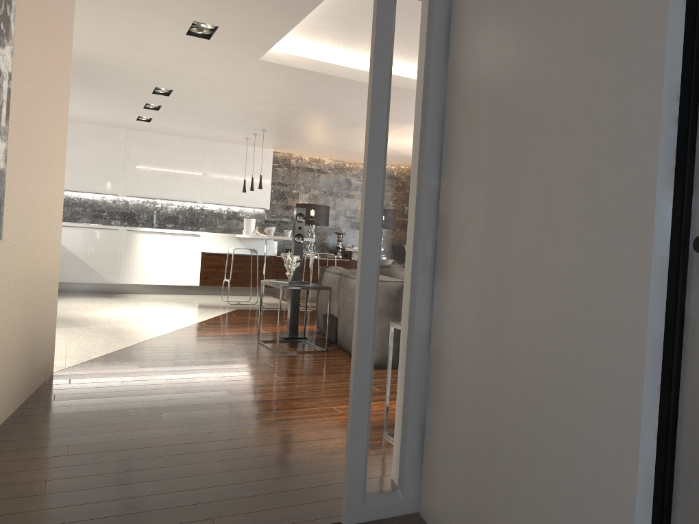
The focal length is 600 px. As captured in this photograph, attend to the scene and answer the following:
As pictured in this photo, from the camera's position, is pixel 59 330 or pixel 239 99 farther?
pixel 239 99

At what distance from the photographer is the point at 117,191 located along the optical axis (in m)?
9.62

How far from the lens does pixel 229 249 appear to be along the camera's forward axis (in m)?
8.94

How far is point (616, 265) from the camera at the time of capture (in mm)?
1132

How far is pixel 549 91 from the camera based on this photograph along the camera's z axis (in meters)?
1.41

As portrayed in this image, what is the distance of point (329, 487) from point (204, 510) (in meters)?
0.47

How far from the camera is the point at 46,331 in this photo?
3.81 metres

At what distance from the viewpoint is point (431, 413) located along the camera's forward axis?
6.74 ft

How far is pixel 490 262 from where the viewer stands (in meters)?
1.67

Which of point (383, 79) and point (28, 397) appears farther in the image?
point (28, 397)

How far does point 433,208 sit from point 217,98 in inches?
217

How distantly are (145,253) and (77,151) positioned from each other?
1.77 metres

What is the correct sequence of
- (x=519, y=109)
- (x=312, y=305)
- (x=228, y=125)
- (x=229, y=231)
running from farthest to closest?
(x=229, y=231)
(x=312, y=305)
(x=228, y=125)
(x=519, y=109)

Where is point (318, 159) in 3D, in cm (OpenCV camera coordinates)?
(-56, -188, 1123)

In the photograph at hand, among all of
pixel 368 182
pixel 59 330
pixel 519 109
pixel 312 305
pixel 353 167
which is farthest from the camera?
pixel 353 167

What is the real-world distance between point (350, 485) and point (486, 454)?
1.89 feet

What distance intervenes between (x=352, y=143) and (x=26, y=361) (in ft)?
21.5

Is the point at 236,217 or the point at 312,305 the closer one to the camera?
the point at 312,305

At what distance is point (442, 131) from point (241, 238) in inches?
323

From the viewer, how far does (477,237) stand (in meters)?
1.76

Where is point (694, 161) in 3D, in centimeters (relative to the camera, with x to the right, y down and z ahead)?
(61, -18, 101)

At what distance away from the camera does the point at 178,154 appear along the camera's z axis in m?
9.94

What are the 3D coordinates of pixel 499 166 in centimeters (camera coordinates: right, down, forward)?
(42, -27, 165)
